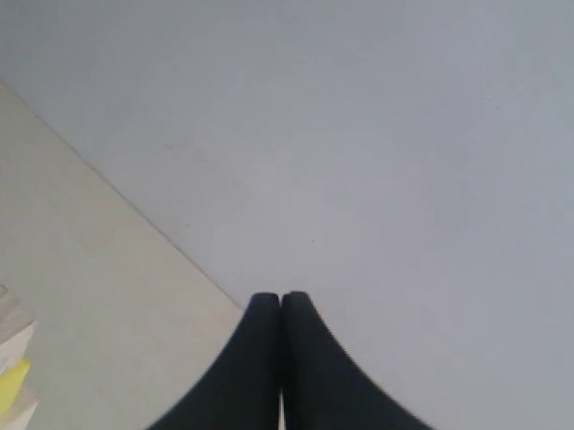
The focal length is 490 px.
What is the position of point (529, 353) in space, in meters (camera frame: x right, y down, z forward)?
(0.260, 0.148, 0.550)

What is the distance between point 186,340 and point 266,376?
22.64 inches

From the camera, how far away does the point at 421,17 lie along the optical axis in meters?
0.475

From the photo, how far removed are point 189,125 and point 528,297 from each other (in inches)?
17.68

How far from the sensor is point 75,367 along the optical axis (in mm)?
529

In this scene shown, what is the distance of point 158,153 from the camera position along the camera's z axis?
27.21 inches

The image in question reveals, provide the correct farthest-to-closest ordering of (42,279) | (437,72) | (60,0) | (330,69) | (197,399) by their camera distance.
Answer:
(60,0), (42,279), (330,69), (437,72), (197,399)

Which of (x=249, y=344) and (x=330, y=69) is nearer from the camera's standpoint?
(x=249, y=344)

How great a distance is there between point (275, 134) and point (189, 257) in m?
0.241

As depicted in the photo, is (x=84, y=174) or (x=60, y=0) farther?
(x=84, y=174)

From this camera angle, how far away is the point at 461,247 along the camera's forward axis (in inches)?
21.30

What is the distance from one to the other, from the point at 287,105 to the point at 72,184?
0.358m

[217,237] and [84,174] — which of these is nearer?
[217,237]

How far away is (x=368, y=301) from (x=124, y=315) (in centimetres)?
29.8

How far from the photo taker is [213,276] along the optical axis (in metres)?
0.715

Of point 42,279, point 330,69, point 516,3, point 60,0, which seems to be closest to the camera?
point 516,3

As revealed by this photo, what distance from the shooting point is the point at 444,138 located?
1.666ft

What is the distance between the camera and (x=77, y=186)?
2.378 ft

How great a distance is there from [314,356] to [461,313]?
1.715 ft

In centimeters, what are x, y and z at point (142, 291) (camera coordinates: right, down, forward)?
(-18.8, 9.9, 64.9)

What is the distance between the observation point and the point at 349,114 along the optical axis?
54.7cm

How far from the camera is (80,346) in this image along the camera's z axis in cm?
54.8

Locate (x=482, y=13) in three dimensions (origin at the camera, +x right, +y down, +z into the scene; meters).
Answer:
(0.177, -0.183, 0.449)
